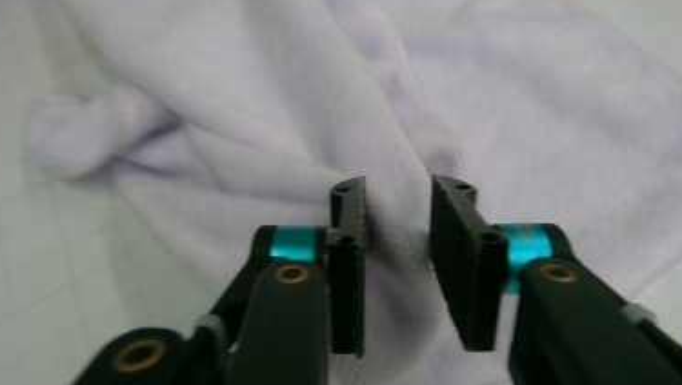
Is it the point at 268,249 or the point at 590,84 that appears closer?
the point at 268,249

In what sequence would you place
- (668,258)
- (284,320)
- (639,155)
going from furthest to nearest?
(639,155), (668,258), (284,320)

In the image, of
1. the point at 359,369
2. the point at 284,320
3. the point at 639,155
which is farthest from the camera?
the point at 639,155

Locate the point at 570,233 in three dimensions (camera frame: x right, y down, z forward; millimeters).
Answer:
(94, 17, 158)

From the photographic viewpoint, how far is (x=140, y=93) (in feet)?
0.593

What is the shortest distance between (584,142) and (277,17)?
0.496ft

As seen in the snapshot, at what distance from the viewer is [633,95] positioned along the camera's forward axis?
0.191 m

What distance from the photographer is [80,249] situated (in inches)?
6.80

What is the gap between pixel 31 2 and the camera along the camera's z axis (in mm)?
262

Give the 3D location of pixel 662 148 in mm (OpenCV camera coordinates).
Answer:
(149, -21, 175)

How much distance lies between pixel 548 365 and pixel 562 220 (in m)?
0.120

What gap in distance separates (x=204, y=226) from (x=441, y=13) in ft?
0.576

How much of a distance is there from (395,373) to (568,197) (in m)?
0.108

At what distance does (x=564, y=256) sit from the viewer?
0.250ft

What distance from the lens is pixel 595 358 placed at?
49mm

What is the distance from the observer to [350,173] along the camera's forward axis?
150 millimetres

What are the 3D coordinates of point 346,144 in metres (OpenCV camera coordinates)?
(0.002, -0.019, 0.155)

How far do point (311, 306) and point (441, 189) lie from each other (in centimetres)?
5.5

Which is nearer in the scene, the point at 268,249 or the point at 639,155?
the point at 268,249

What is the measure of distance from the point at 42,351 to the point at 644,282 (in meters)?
0.232

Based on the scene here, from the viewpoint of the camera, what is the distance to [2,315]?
16.2cm

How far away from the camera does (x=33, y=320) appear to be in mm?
159

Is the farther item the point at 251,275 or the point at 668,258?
the point at 668,258
